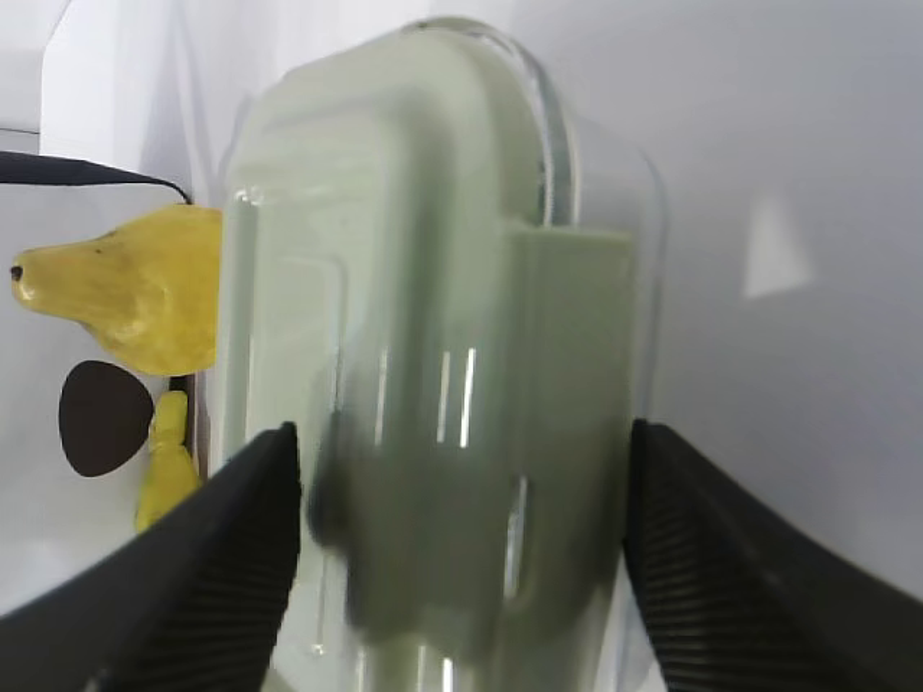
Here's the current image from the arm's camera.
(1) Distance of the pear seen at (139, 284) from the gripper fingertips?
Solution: approximately 0.187 m
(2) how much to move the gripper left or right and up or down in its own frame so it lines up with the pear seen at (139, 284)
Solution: left 0.114 m and down 0.023 m
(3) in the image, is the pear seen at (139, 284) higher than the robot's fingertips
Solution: yes
